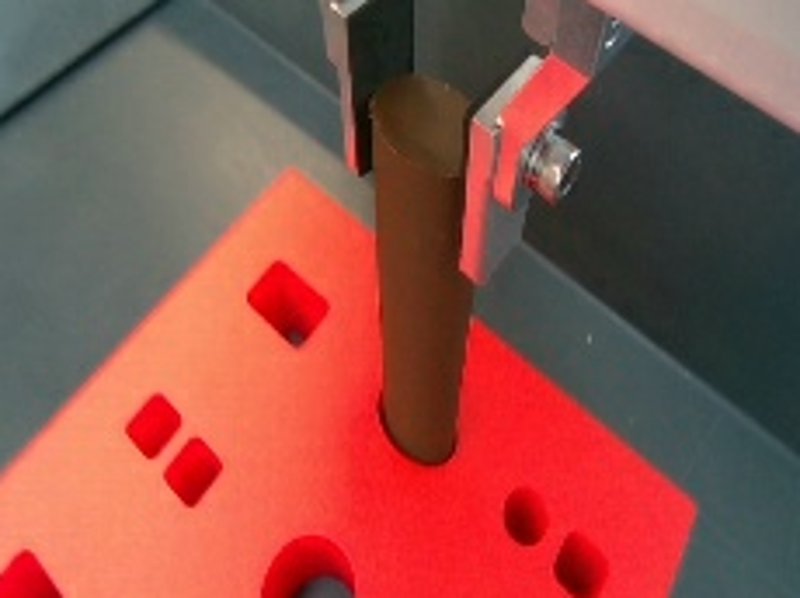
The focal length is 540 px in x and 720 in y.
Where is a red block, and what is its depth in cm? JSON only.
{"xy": [231, 457], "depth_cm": 22.3}
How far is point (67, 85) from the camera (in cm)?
38.4
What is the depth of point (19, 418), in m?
0.278
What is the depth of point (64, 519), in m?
0.209
